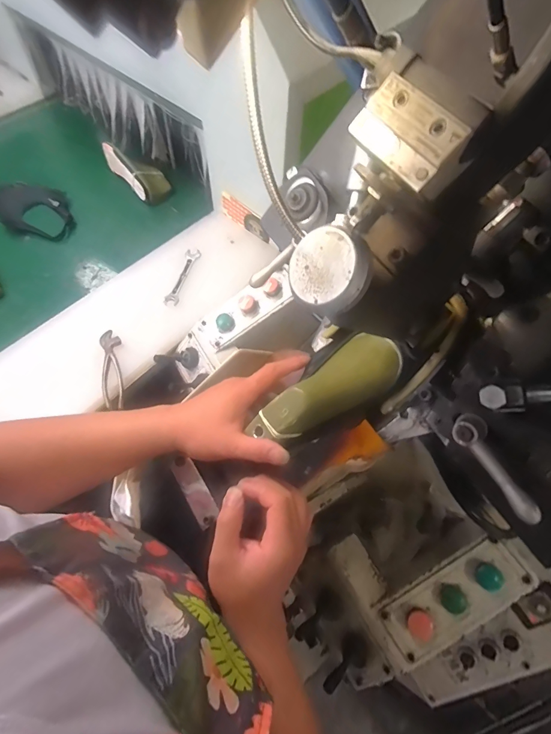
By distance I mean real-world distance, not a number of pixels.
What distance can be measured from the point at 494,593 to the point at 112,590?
20.69 inches

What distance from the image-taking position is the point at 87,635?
0.716ft

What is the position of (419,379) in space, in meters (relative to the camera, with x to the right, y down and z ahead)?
(0.140, 0.013, 0.369)

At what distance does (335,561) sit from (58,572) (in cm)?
47.4

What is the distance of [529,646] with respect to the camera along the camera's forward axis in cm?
69.9

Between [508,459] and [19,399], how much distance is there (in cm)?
82.5

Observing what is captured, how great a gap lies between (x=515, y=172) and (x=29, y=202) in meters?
1.191

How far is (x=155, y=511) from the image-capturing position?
45.8cm

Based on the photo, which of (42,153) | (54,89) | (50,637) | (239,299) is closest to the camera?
(50,637)

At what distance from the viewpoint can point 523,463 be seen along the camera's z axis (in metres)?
0.280

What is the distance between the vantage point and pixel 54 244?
1003 mm

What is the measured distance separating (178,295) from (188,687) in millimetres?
759

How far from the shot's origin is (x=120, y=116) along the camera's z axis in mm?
1004

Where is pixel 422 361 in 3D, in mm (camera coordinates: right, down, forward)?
(142, -6, 366)

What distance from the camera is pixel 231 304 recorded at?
0.779 metres

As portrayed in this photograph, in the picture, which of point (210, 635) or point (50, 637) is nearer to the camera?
point (50, 637)

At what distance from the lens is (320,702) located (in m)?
1.246

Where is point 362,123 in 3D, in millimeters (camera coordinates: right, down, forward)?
(43, -119, 185)

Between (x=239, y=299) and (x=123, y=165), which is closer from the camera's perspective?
(x=239, y=299)

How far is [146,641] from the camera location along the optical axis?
0.248 metres

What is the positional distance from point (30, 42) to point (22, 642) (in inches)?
62.88

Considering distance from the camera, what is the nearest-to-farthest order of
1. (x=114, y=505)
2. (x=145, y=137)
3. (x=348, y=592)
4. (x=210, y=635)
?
(x=210, y=635), (x=348, y=592), (x=114, y=505), (x=145, y=137)
